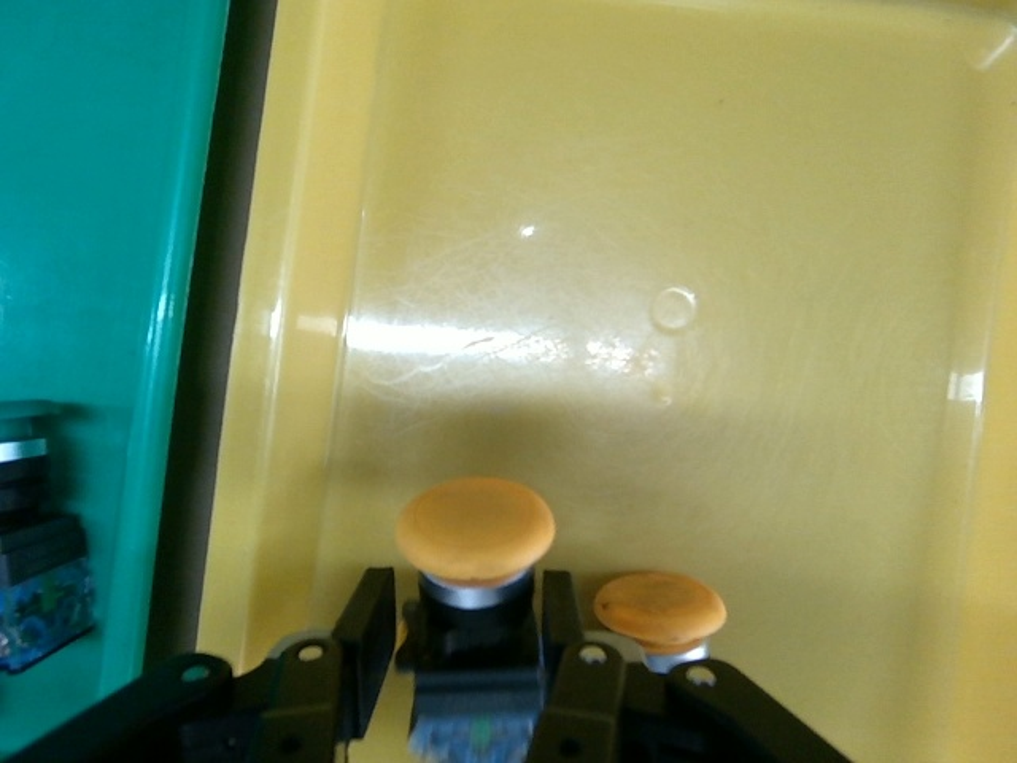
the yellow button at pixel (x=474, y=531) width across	3.9 centimeters
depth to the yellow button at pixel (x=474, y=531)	15.1 centimeters
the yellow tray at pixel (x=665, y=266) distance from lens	20.6 centimeters
